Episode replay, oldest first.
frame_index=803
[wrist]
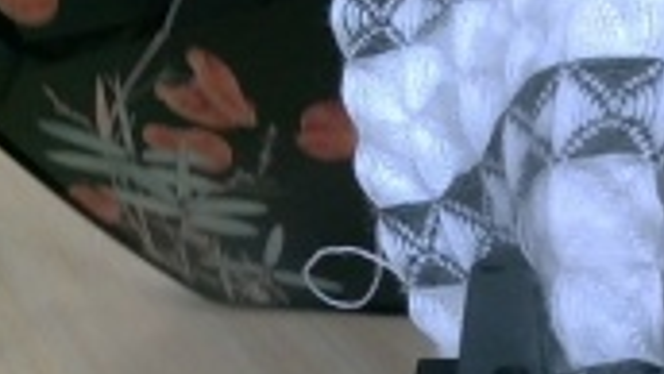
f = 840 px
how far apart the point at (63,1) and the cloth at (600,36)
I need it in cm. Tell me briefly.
They're about 13.9 cm apart.
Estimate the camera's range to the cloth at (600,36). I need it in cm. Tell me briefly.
It's about 9.1 cm away.
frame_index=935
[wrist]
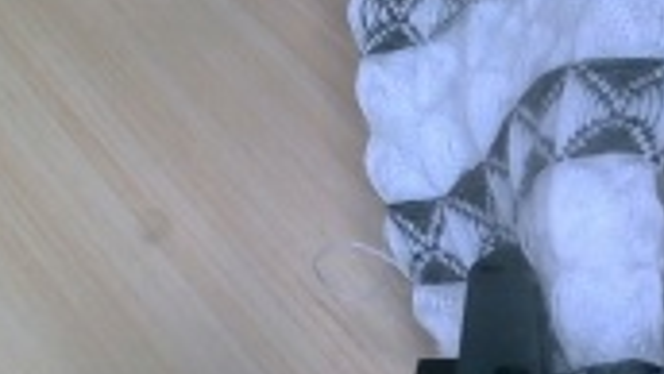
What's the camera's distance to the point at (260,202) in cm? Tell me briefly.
Depth: 15.1 cm.
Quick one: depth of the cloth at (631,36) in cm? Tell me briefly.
8.7 cm from the camera.
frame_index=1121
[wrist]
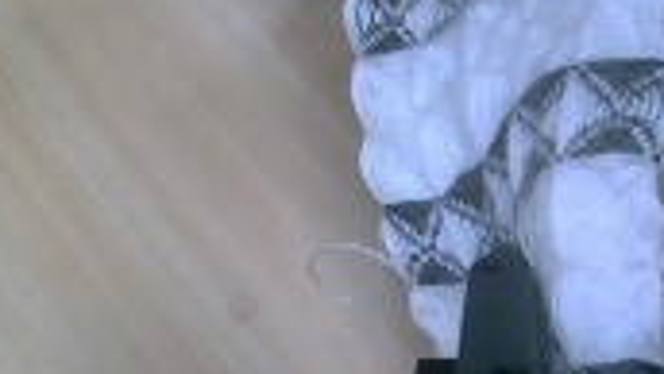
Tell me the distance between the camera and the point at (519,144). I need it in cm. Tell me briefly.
About 9.2 cm from the camera.
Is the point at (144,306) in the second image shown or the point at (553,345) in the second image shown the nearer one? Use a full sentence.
The point at (553,345) in the second image shown is the nearer one.
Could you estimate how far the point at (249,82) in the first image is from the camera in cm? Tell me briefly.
Around 20.6 cm.
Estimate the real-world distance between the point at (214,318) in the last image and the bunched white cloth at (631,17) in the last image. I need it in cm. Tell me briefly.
Best guess: 10.2 cm.
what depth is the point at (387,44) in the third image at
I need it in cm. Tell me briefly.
Its depth is about 11.0 cm.
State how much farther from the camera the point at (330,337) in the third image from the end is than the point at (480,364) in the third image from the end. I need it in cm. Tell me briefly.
Depth difference is 18.7 cm.
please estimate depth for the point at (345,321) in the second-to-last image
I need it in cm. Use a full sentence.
The point at (345,321) in the second-to-last image sits about 13.8 cm away.
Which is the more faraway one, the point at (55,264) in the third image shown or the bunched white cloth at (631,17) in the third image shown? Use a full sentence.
I think the point at (55,264) in the third image shown.
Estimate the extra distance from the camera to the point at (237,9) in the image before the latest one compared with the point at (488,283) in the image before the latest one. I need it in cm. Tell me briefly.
I'd say 8.0 cm.
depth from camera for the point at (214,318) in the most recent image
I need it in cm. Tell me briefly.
Estimated at 16.5 cm.
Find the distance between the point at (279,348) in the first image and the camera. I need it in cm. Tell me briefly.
Depth: 26.4 cm.
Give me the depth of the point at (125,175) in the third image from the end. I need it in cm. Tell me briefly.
23.6 cm.
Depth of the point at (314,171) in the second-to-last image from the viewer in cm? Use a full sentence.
The camera is 15.0 cm from the point at (314,171) in the second-to-last image.
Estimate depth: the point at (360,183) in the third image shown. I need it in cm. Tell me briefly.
I'd estimate 16.8 cm.
